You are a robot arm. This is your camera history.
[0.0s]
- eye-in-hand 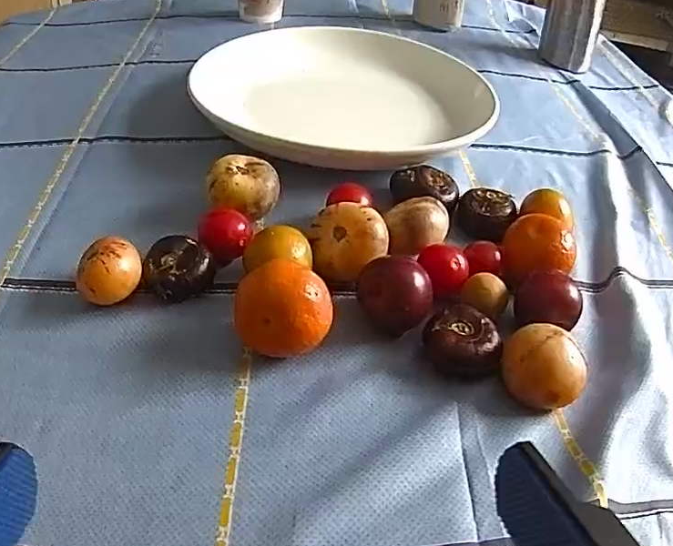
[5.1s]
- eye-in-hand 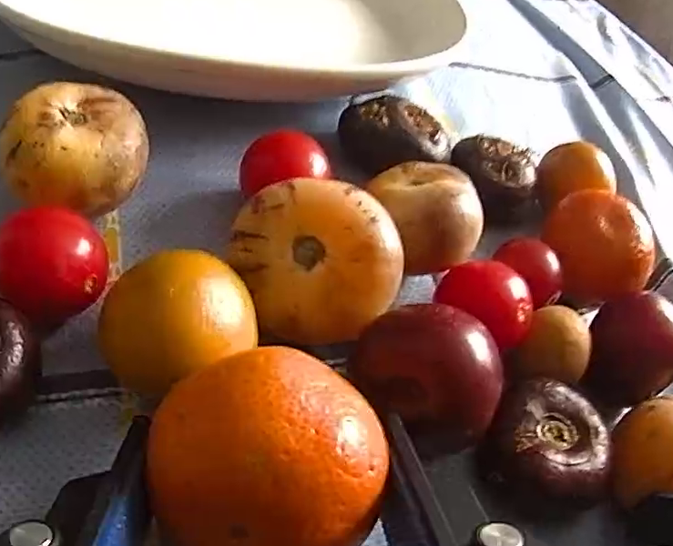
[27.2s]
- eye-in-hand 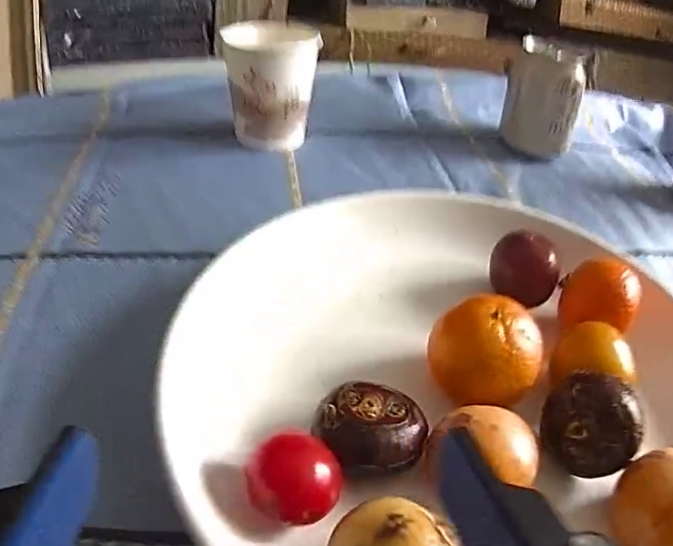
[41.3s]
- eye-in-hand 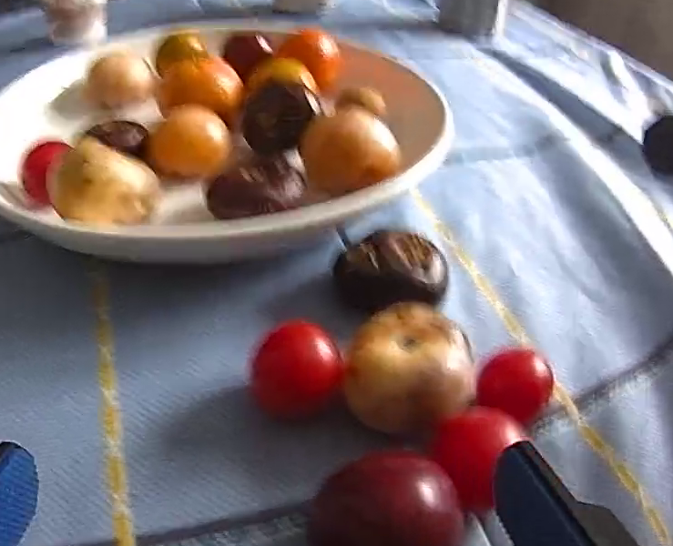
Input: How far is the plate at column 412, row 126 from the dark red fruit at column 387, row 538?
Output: The estimated distance from the dark red fruit at column 387, row 538 to the plate at column 412, row 126 is 22.7 cm.
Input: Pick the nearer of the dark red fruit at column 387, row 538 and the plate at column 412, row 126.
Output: Of the dark red fruit at column 387, row 538 and the plate at column 412, row 126, the one in front from the camera's view is the dark red fruit.
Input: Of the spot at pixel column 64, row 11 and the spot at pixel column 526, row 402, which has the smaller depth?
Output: In the comparison between the spot at pixel column 64, row 11 and the spot at pixel column 526, row 402, the closer to the camera is the spot at pixel column 526, row 402.
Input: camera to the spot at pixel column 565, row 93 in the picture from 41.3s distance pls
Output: The spot at pixel column 565, row 93 in the picture from 41.3s has a depth from the camera of 40.4 cm.
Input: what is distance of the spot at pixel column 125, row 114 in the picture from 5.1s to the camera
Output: The spot at pixel column 125, row 114 in the picture from 5.1s is at a depth of 15.2 cm.
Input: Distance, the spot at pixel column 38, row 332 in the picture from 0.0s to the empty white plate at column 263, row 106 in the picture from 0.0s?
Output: Taking depth into account, the spot at pixel column 38, row 332 in the picture from 0.0s and the empty white plate at column 263, row 106 in the picture from 0.0s are 27.1 cm apart.
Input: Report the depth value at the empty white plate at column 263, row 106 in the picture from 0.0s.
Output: The empty white plate at column 263, row 106 in the picture from 0.0s has a depth from the camera of 45.5 cm.
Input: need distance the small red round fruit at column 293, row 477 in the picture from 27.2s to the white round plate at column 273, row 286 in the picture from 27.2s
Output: The straight-line distance between the small red round fruit at column 293, row 477 in the picture from 27.2s and the white round plate at column 273, row 286 in the picture from 27.2s is 10.6 cm.
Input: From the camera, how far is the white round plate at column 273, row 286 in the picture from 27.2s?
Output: The distance from the camera to the white round plate at column 273, row 286 in the picture from 27.2s comes out to 25.2 cm.
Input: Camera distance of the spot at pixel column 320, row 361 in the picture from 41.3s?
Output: The spot at pixel column 320, row 361 in the picture from 41.3s appears at a camera distance of 16.9 cm.
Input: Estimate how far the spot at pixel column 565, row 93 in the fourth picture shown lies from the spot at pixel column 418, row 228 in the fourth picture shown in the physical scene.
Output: The real-world distance between the spot at pixel column 418, row 228 in the fourth picture shown and the spot at pixel column 565, row 93 in the fourth picture shown is approximately 23.5 cm.
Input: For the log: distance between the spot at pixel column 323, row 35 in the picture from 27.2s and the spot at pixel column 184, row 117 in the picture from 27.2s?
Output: A straight line from the spot at pixel column 323, row 35 in the picture from 27.2s to the spot at pixel column 184, row 117 in the picture from 27.2s would be 86.1 cm long.
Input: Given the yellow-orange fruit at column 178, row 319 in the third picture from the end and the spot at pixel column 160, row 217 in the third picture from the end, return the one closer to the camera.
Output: Out of the yellow-orange fruit at column 178, row 319 in the third picture from the end and the spot at pixel column 160, row 217 in the third picture from the end, closest to the camera is the yellow-orange fruit at column 178, row 319 in the third picture from the end.
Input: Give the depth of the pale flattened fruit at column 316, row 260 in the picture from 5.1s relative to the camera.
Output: The pale flattened fruit at column 316, row 260 in the picture from 5.1s sits 14.2 cm from the camera.
